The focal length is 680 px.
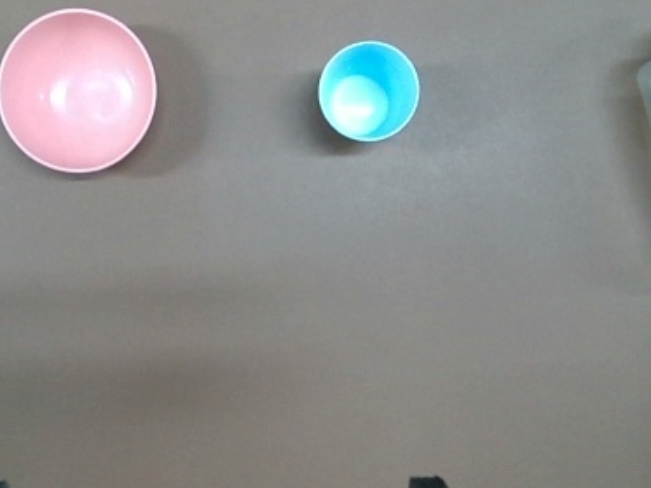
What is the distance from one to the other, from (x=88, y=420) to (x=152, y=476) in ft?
0.26

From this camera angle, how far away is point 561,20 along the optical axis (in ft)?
2.00

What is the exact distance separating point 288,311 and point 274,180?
119 millimetres

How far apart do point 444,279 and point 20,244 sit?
388 mm

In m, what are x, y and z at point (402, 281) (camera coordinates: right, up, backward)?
(0.067, -0.034, -0.617)

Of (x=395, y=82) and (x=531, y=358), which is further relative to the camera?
(x=531, y=358)

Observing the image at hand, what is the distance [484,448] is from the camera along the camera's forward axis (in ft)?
2.07

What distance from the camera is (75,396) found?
1.997 ft

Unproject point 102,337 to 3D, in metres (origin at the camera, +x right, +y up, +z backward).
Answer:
(-0.206, -0.086, -0.606)

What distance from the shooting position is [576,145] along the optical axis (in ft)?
2.02

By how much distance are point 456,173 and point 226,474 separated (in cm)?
34.6

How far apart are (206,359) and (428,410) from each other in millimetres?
207

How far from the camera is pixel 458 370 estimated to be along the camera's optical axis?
62.4 centimetres

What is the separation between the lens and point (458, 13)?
0.60 metres

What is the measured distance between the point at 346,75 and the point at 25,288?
0.35 meters

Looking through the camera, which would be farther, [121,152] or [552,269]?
[552,269]

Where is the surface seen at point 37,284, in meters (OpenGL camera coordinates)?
(-0.266, -0.038, -0.600)

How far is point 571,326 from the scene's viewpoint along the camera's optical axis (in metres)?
0.63

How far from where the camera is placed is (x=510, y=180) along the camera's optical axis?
2.021ft

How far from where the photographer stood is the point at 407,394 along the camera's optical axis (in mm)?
624

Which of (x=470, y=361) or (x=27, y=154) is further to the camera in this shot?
(x=470, y=361)
